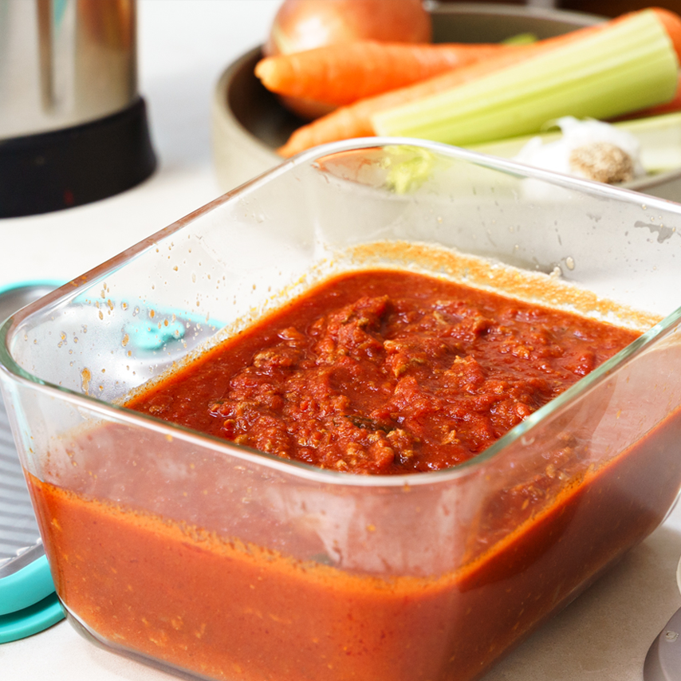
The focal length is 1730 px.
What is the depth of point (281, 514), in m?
0.419
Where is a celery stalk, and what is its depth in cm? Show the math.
Position in the image: (548, 88)
Endpoints: (379, 134), (673, 53)
Apparent span = √((673 − 379)² + (134 − 53)²) = 305 px
Physical span ≈ 14.5 cm
Depth = focal length × physical span / apparent span = 1730 × 14.5 / 305 = 82.2 cm
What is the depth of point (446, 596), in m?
0.426
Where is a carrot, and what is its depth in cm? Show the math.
Position in the image: (447, 80)
Endpoints: (281, 149), (676, 15)
Apparent span = √((676 − 281)² + (149 − 15)²) = 417 px
Physical span ≈ 20.2 cm
Depth = focal length × physical span / apparent span = 1730 × 20.2 / 417 = 83.8 cm
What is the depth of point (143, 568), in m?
0.452
